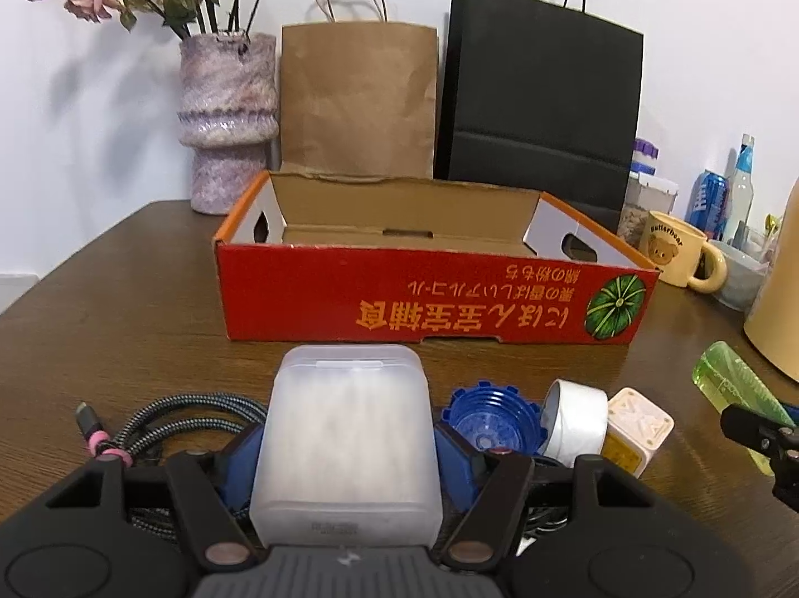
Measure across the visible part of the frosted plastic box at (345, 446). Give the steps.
Actual size ≈ 5.2 cm
Edges: (261, 446), (437, 446)
Size in pixels = 437 − 261 = 176 px
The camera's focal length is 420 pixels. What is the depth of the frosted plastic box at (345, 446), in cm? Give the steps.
Distance = focal length × actual size / size in pixels = 420 × 5.2 / 176 = 12.4 cm
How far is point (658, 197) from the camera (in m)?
0.449
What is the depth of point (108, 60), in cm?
47.8
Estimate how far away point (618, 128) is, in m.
0.405
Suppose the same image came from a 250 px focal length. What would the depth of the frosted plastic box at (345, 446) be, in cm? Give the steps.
Distance = focal length × actual size / size in pixels = 250 × 5.2 / 176 = 7.4 cm
